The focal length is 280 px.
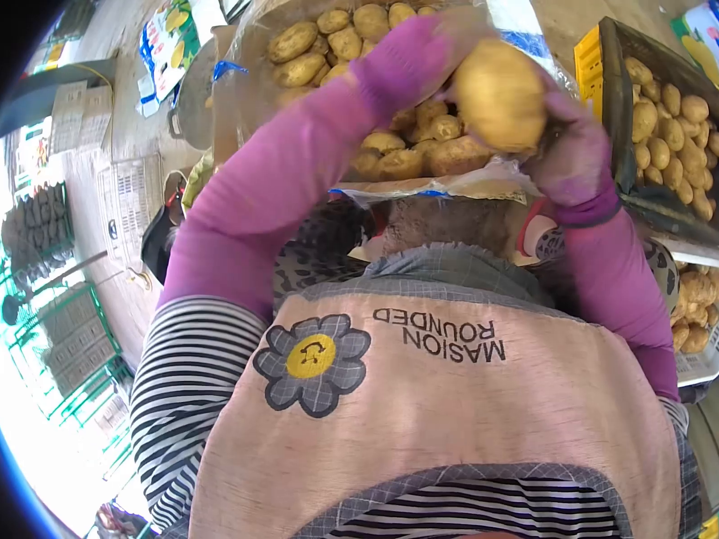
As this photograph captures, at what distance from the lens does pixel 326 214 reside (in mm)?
533

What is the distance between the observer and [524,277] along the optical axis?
30.7 centimetres

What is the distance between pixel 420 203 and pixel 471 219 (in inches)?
5.42

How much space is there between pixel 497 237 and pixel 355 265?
40.3 centimetres

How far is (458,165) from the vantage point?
37.0 centimetres

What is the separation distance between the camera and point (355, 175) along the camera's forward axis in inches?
17.76

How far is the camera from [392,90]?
6.67 inches

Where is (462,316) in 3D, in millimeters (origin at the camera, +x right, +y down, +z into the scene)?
(70, 32, 176)

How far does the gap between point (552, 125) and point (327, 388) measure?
0.859 feet

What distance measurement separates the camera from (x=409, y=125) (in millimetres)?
453

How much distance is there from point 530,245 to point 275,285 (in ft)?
1.843

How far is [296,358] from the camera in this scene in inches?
5.88

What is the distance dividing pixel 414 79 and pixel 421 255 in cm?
22.0

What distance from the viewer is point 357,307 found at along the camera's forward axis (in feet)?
0.584

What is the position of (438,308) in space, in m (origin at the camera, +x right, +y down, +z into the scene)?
(0.053, 0.027, 0.180)

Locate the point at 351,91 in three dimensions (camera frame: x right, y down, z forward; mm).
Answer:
(-10, -133, 176)

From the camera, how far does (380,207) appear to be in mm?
723
